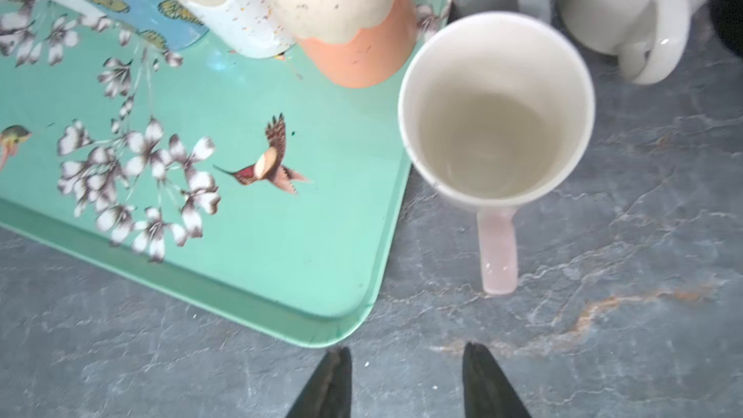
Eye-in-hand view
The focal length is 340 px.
Would taping a card over the right half of the image leave the green flowered tray at pixel 108,125 mostly uncovered?
Answer: yes
If the camera rolled a half turn around its lens axis, which side of the image would the green flowered tray at pixel 108,125 be on, right or left?
Answer: right
